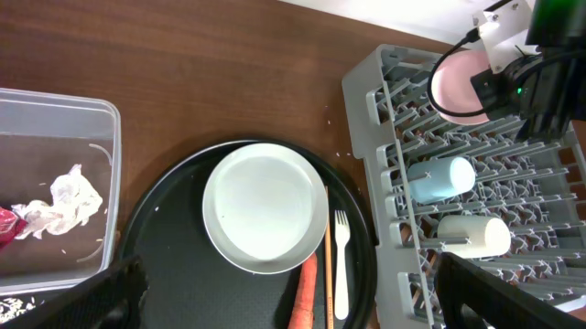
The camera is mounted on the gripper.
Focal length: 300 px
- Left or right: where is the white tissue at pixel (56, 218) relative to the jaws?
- left
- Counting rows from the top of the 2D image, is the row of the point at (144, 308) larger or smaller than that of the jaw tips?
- larger
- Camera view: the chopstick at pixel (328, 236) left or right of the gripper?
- right
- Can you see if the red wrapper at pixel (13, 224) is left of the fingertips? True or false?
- true
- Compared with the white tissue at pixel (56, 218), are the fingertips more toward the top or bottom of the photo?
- bottom
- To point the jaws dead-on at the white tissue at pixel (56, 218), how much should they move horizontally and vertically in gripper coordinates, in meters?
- left 0.265m; down 0.127m
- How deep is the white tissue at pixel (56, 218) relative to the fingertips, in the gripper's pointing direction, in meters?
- 0.197m
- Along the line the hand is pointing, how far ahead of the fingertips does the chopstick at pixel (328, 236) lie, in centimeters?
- 29.5cm
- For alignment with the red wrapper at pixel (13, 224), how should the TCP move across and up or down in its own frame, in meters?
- left 0.305m; down 0.127m
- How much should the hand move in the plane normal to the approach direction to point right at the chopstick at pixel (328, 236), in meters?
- right 0.053m; down 0.229m
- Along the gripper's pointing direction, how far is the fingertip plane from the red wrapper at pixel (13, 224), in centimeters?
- 18.8cm
